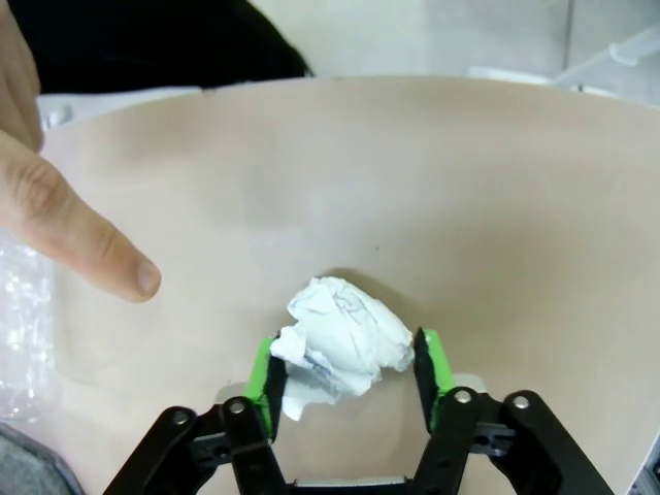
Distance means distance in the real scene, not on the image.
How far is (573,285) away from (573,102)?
8.1cm

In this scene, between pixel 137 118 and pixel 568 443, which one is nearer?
pixel 568 443

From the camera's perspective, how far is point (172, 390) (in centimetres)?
19.7

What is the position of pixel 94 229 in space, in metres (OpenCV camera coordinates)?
(-0.069, -0.008, 0.096)

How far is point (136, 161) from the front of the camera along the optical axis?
169 mm

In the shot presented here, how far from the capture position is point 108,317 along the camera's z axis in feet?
0.640

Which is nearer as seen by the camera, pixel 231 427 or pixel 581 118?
pixel 231 427

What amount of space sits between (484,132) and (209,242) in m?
0.131

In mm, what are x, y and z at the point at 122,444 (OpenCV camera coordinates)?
(-149, 136, 222)

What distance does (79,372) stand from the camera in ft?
0.699

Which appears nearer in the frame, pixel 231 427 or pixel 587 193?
pixel 231 427

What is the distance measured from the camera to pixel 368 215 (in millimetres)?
156

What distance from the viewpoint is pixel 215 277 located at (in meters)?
0.175

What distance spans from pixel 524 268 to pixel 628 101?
9.6 cm

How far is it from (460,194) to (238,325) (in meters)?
0.118

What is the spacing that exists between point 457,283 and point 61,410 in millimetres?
302

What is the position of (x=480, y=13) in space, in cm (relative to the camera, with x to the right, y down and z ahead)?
(40.5, -64.8, 79.7)

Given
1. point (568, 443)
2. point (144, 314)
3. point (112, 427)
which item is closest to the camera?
point (568, 443)

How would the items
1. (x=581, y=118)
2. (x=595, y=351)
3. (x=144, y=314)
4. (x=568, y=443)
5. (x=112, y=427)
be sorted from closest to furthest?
(x=568, y=443) < (x=581, y=118) < (x=595, y=351) < (x=144, y=314) < (x=112, y=427)

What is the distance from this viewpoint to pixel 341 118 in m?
0.149

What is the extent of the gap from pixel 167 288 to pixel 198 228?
0.124 ft

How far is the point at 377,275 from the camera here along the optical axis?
161 mm

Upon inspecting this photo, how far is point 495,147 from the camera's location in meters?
0.140
